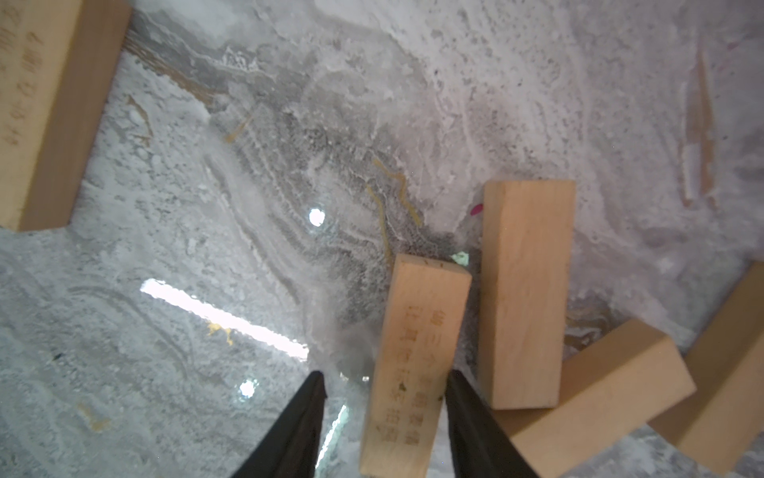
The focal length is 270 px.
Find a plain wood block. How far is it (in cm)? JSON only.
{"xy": [525, 290], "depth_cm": 9.0}
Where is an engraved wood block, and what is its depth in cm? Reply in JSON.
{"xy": [413, 364], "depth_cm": 9.0}
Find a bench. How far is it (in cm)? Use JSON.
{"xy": [206, 166], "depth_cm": 9.5}
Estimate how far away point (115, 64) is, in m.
0.09
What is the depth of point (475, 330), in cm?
10.6
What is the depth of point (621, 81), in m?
0.10
